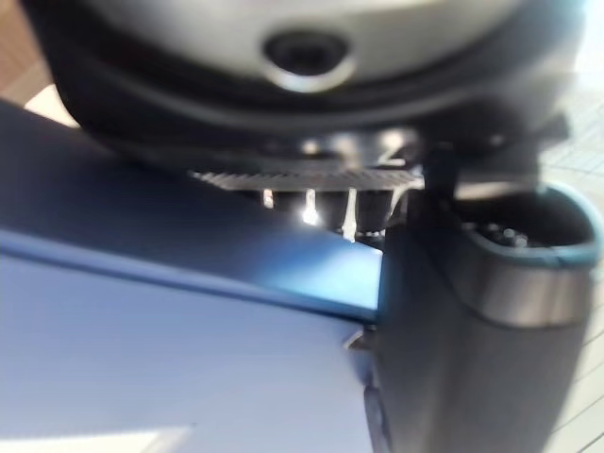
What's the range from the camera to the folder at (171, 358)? 6.3 cm.
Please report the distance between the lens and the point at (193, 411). 7.5 cm.
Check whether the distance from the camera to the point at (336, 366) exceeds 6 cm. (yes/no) Yes.
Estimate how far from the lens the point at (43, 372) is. 5.6 cm.
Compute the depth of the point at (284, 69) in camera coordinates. 4.5 cm.
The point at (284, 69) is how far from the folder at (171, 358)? 6.3 cm.
